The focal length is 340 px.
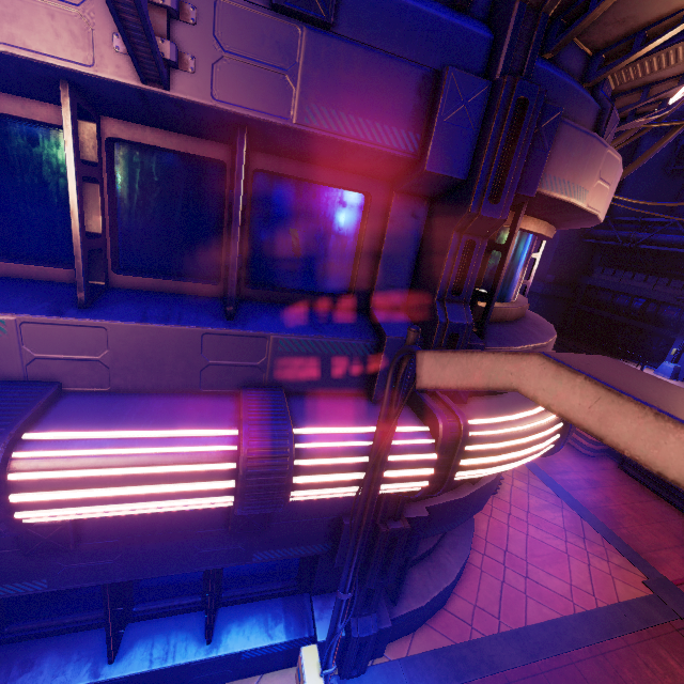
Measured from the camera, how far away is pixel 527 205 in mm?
3850

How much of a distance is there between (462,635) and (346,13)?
28.3 ft

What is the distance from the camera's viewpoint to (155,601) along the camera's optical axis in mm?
4887

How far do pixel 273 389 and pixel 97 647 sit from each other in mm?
4452

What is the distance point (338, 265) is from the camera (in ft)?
12.7

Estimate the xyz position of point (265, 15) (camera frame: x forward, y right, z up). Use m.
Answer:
(2.36, -0.53, 2.25)

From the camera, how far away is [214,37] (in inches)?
91.6

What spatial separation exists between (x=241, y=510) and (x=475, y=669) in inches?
227

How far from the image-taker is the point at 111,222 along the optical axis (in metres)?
3.05

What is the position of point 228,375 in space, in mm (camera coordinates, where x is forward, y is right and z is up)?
(3230, -1075, -318)

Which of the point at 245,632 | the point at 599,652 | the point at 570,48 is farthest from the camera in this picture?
the point at 599,652

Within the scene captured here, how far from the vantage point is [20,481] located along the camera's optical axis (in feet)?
7.29

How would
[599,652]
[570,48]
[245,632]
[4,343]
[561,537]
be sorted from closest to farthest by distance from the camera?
[4,343] < [570,48] < [245,632] < [599,652] < [561,537]

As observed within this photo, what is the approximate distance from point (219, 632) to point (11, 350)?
4681 millimetres

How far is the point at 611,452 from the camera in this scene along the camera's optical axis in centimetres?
1345

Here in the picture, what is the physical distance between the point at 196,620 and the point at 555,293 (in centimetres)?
3488

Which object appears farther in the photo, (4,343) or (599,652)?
(599,652)

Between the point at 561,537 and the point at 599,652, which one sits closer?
the point at 599,652

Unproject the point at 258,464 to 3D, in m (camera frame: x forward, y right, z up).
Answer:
(2.59, -0.64, -0.93)

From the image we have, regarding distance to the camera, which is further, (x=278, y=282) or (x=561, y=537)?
(x=561, y=537)

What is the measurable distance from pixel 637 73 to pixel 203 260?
5025mm

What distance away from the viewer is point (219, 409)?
303cm

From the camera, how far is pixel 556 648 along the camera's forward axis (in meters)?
6.09
